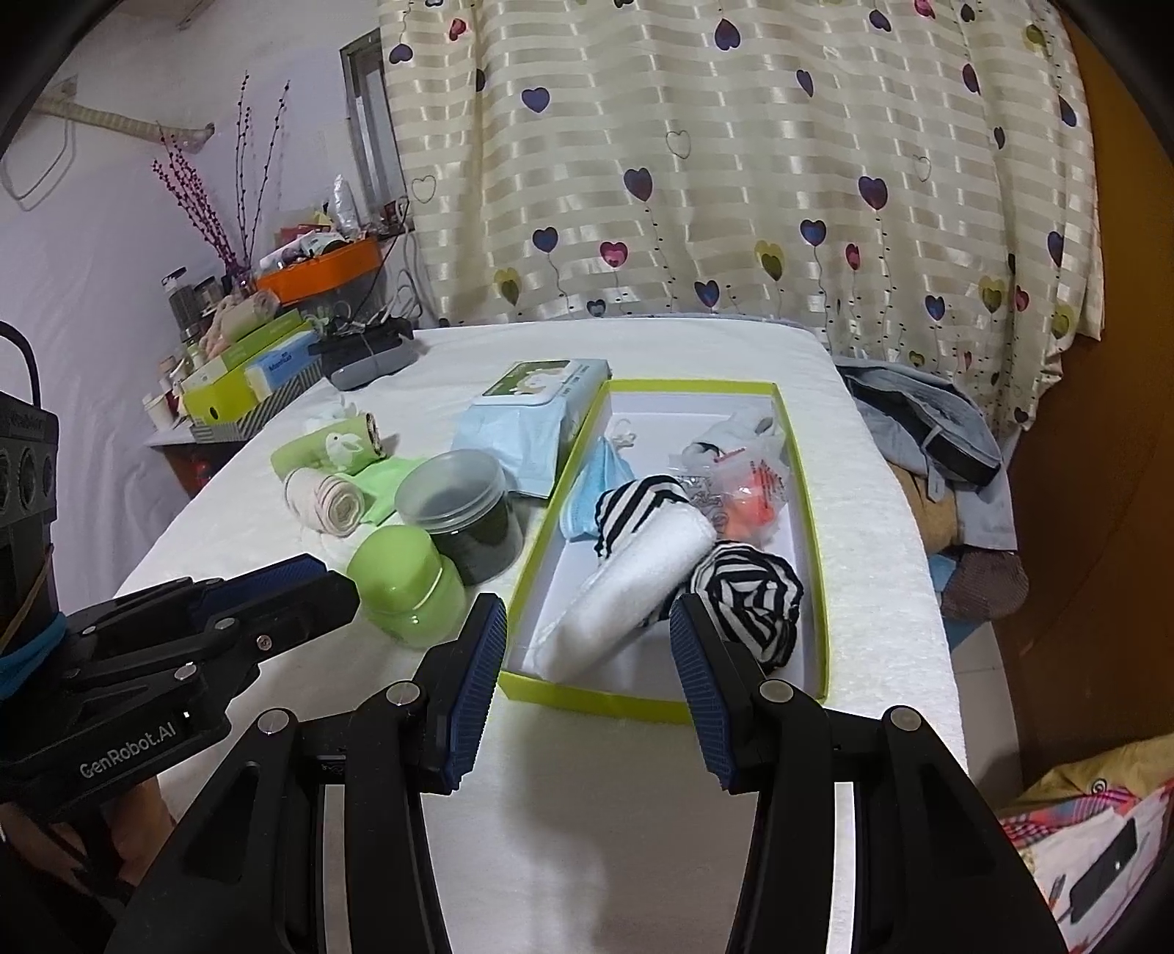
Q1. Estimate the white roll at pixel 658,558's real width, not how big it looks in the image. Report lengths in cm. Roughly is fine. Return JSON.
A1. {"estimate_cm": 3}

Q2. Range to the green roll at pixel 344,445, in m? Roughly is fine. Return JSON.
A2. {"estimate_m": 0.38}

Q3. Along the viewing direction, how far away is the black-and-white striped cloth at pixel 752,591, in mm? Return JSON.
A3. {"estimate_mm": 201}

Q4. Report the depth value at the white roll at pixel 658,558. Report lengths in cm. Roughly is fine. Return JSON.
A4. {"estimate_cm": 19}

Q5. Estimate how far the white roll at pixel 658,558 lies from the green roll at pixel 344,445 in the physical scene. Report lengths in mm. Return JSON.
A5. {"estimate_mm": 323}

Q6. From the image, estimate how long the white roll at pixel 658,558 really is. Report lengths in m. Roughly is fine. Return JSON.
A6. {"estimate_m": 0.10}

